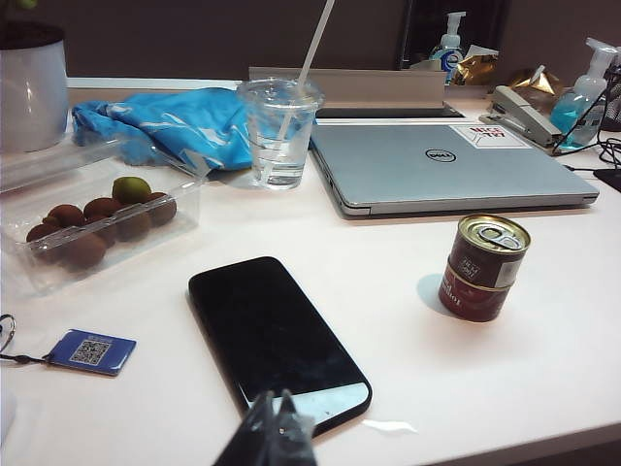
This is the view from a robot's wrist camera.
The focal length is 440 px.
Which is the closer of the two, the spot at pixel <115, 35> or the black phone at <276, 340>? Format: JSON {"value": "black phone at <276, 340>"}
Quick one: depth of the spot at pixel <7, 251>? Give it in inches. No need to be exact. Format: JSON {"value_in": 13}
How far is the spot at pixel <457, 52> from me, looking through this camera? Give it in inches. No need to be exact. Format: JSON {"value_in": 40}
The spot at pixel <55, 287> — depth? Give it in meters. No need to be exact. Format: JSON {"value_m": 0.35}
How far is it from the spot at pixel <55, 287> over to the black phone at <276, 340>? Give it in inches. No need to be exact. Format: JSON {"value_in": 7}
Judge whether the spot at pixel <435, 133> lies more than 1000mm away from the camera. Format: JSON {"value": false}
